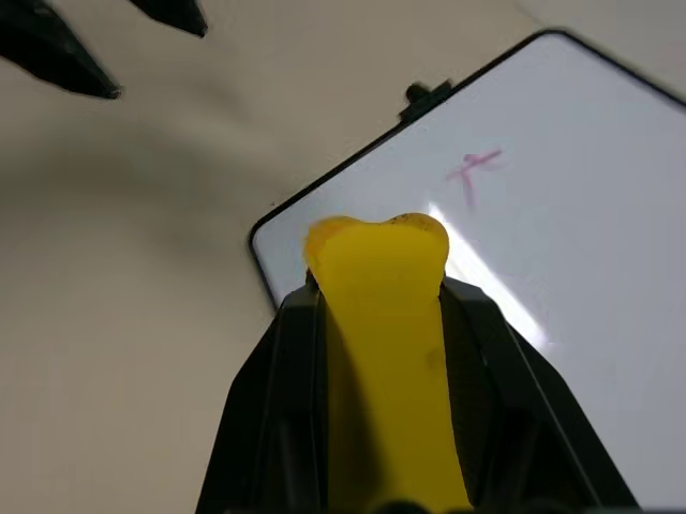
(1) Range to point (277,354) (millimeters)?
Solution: 71 millimeters
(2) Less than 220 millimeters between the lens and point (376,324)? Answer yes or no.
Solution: yes
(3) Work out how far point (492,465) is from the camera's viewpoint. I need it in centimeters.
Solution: 6.6 centimeters
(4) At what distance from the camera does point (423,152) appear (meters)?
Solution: 0.220 meters
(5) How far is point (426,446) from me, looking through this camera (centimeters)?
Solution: 8.0 centimeters
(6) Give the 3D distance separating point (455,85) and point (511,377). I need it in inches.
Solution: 8.2 inches
